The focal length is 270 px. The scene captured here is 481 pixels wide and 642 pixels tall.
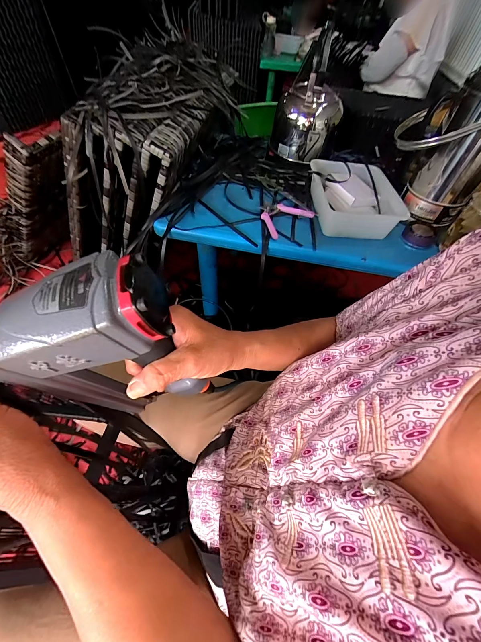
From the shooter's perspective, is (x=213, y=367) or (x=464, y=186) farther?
(x=464, y=186)

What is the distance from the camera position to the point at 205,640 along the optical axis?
0.19 meters

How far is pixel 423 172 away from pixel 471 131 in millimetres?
133

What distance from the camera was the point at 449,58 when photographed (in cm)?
132.2

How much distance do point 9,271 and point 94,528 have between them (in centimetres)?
129.7

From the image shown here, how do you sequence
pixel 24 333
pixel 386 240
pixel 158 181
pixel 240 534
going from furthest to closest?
pixel 386 240 > pixel 158 181 > pixel 240 534 > pixel 24 333

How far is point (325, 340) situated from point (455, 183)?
2.098ft

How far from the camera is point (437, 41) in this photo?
1226 mm

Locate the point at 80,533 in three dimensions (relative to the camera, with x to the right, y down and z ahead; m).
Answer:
(-0.114, 0.151, 0.189)

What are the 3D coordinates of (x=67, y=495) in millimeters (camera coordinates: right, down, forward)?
(-128, 129, 197)

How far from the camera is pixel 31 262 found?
3.757ft

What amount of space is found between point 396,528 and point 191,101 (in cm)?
92.1

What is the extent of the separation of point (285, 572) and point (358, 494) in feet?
0.24

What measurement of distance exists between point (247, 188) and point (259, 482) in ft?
2.52

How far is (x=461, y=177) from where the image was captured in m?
0.65

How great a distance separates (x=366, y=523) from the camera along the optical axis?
0.15m

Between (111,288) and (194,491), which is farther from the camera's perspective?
(194,491)

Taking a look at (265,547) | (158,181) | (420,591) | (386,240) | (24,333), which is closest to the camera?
(420,591)

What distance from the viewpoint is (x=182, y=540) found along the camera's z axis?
1.303 feet

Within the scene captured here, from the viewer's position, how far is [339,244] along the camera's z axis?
2.228ft

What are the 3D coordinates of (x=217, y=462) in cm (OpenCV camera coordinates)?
(-3.2, 19.6, 36.7)

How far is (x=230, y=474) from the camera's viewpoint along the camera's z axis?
0.958 ft

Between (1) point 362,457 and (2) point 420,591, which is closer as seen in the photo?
(2) point 420,591
